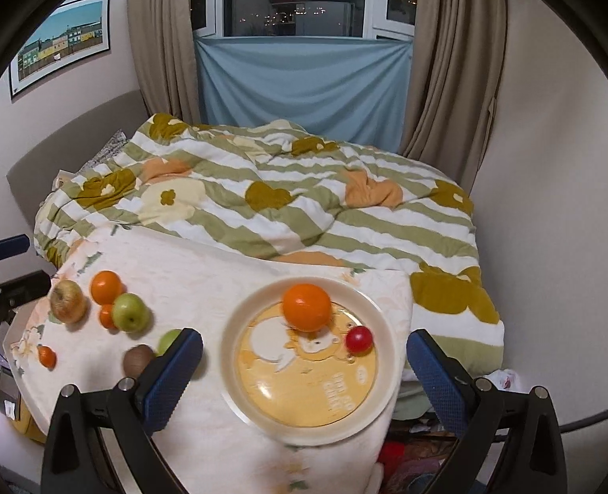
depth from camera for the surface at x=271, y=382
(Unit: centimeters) 23.5 cm
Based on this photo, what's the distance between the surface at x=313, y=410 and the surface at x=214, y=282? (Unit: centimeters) 21.9 cm
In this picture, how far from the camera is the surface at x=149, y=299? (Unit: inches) 12.1 in
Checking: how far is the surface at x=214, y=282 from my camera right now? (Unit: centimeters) 33.3 cm
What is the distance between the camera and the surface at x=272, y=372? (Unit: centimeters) 24.3 cm
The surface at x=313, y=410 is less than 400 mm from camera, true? yep
